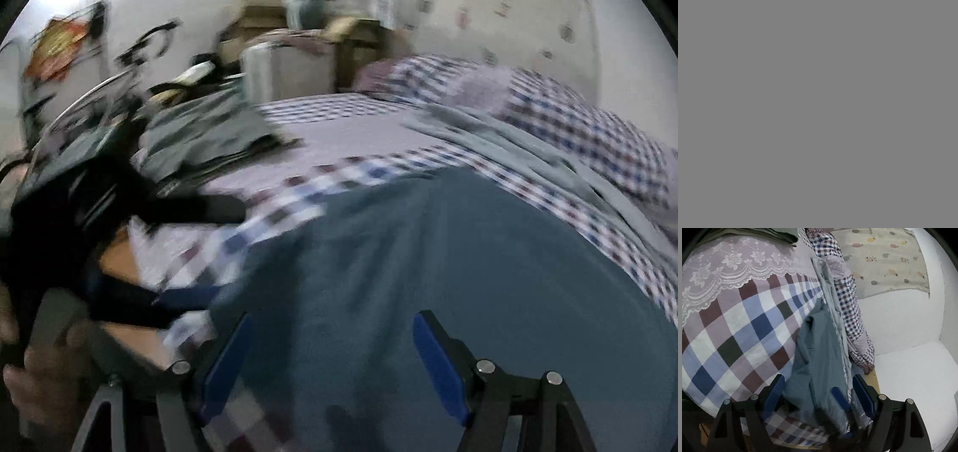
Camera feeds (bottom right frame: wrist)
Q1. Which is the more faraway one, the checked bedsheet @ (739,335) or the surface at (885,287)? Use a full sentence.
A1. Comparing how far the checked bedsheet @ (739,335) and the surface at (885,287) are from the camera, the farther is the surface at (885,287).

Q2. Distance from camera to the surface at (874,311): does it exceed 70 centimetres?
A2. yes

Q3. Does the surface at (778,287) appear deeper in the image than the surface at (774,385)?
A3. yes

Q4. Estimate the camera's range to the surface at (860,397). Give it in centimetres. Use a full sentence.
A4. Relative to the camera, the surface at (860,397) sits at a depth of 8.7 centimetres.

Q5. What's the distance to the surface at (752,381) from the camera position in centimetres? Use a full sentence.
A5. Along the camera's viewing axis, the surface at (752,381) is 10.5 centimetres out.

